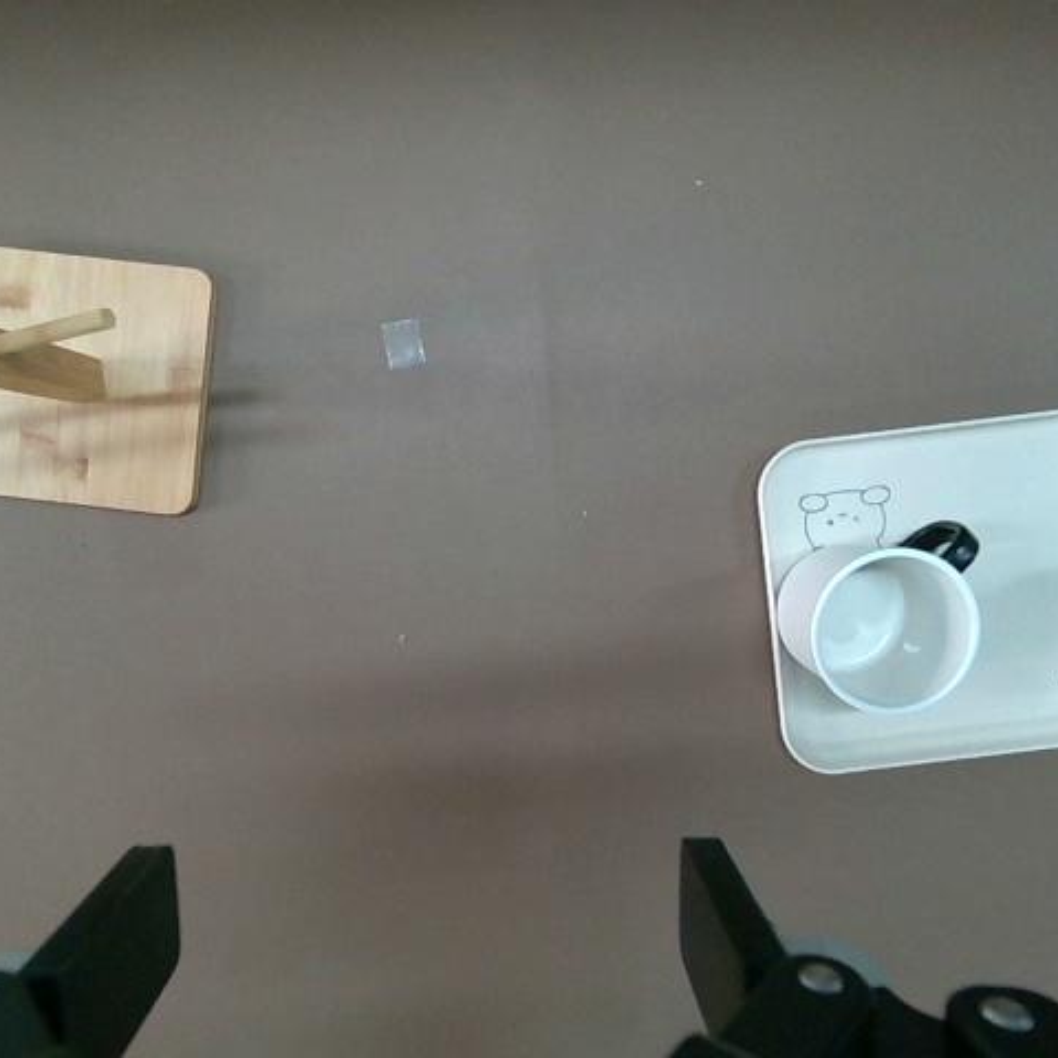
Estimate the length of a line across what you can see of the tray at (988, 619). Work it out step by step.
Real size ≈ 22.1 cm
Edge pixels: (966, 421), (1004, 752)
Apparent size = √((1004 − 966)² + (752 − 421)²) = 333 px
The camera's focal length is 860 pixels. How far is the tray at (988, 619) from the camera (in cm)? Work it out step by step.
Distance = focal length × real size ÷ apparent size = 860 × 22.1 ÷ 333 = 57.1 cm
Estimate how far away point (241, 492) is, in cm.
56.4
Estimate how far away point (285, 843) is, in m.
0.576
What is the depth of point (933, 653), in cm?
53.1
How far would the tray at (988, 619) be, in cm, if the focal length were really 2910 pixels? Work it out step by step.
Distance = focal length × real size ÷ apparent size = 2910 × 22.1 ÷ 333 = 193.1 cm
